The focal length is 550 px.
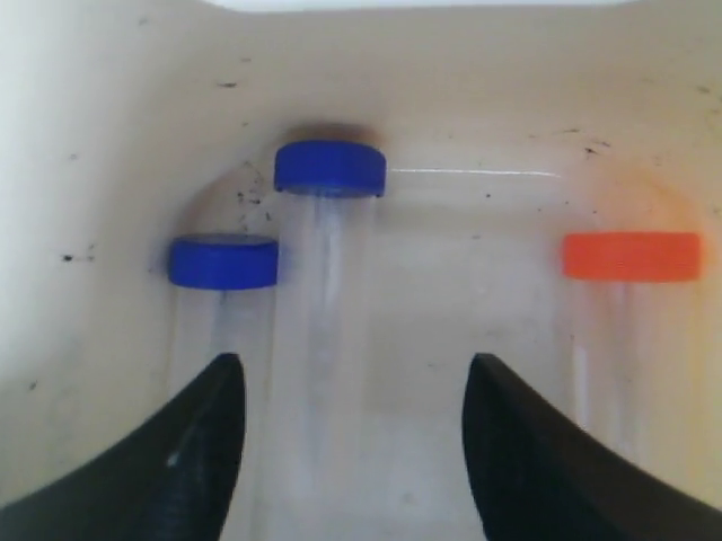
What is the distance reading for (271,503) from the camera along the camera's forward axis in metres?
0.19

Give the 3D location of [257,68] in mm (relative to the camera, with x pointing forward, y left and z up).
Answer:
(131, 24, 42)

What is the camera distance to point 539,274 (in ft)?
0.60

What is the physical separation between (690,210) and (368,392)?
115 millimetres

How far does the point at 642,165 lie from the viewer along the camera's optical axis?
167 mm

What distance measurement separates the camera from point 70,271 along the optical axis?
0.14m

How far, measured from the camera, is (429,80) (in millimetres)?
134

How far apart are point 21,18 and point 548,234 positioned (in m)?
0.15

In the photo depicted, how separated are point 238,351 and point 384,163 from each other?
8.1cm

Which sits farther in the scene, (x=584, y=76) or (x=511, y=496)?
(x=584, y=76)

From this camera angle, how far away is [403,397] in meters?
0.19

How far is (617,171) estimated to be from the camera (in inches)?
6.95

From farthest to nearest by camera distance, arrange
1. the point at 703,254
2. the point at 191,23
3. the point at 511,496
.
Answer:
the point at 703,254, the point at 191,23, the point at 511,496

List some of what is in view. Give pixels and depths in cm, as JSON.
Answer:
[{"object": "blue-capped tube", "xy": [329, 168], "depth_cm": 15.6}, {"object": "orange-capped tube", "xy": [631, 257], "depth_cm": 16.0}]

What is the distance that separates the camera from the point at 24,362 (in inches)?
4.84

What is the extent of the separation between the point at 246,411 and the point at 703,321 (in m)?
0.14

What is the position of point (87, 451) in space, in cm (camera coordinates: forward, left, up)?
(14.6, 7.0, -5.3)
